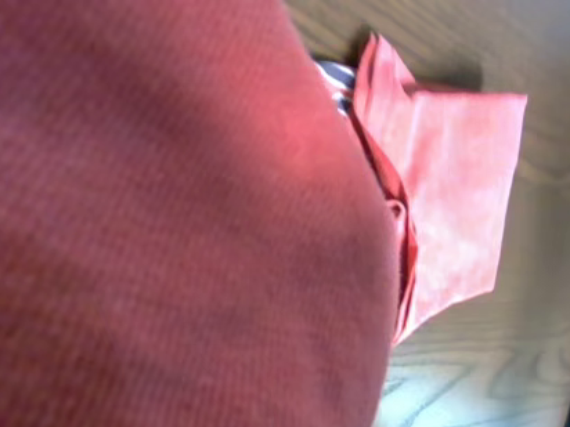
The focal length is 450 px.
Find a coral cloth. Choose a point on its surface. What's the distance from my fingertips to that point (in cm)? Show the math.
Where the fingertips would meet: at (270, 408), depth ≈ 9.5 cm
Coral cloth: at (444, 133), depth ≈ 28.4 cm
Ahead = object depth − fingertip depth = 28.4 − 9.5 = 18.9 cm
Right of the fingertips ≈ 10.8 cm
Down from the fingertips ≈ -10.7 cm
Distance = √(ahead² + right² + down²) = √(18.9² + 10.8² + (-10.7)²) = 24.3 cm
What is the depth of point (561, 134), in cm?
46.2
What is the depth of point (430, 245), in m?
0.298
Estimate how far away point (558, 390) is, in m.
0.584
